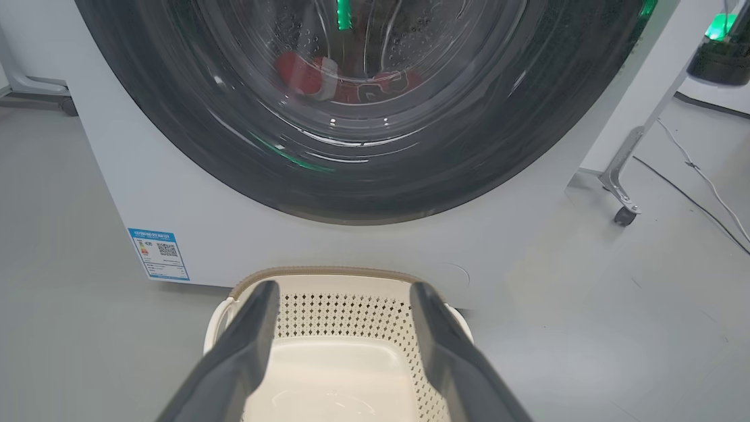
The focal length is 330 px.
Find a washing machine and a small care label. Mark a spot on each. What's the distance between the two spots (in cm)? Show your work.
Washing machine: pixel (325, 132), depth ≈ 35.9 cm
Small care label: pixel (156, 245), depth ≈ 46.6 cm
Offset across the image ≈ 28.0 cm
Depth offset = 46.6 − 35.9 = 10.7 cm
Distance = √(offset across the image² + depth offset²) = √(28.0² + 10.7²) = 30.0 cm
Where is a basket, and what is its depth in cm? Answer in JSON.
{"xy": [345, 406], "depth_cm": 43.9}
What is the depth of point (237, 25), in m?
0.31
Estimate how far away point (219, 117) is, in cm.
32.0
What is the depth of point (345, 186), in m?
0.36
